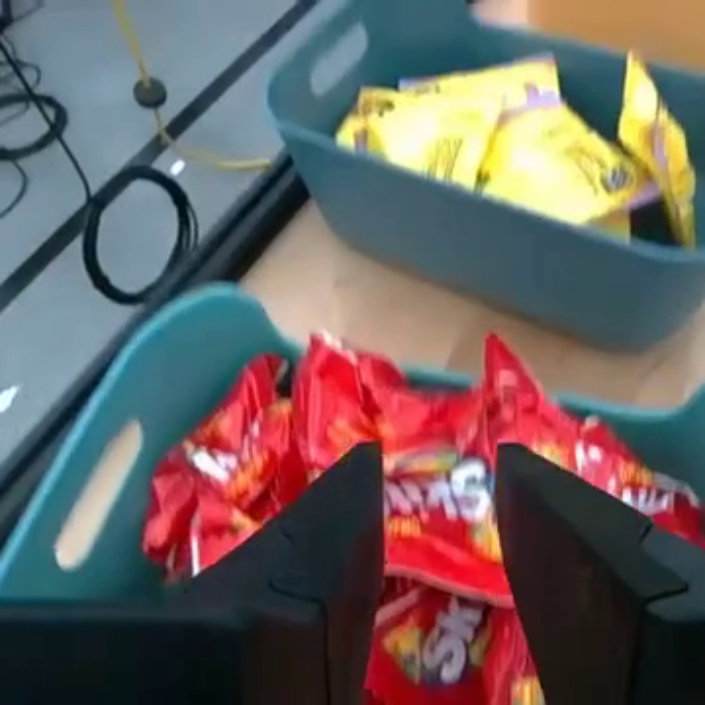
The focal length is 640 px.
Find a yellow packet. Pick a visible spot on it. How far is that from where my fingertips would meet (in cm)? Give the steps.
Where the fingertips would meet: pixel (451, 470), depth ≈ 11.0 cm
Yellow packet: pixel (651, 134), depth ≈ 25.3 cm
Forward = object depth - fingertip depth = 25.3 - 11.0 = 14.3 cm
Right of the fingertips ≈ 9.3 cm
Down from the fingertips ≈ -10.9 cm
Total distance = √(forward² + right² + down²) = √(14.3² + 9.3² + (-10.9)²) = 20.2 cm
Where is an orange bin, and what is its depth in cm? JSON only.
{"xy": [690, 32], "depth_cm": 32.0}
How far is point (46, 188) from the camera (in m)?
1.628
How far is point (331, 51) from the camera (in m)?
0.297
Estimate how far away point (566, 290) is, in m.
0.241
